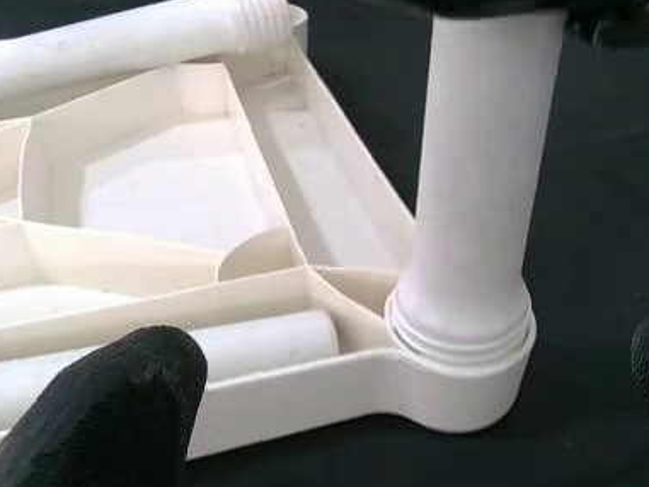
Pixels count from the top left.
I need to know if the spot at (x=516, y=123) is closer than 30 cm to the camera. yes
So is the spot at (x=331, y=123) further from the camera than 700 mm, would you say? no
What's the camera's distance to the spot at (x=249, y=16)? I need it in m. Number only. 0.418
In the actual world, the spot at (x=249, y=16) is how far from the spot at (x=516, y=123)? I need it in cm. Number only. 26.7
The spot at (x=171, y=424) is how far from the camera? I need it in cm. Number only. 8.8
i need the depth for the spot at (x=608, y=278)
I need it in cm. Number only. 32.0
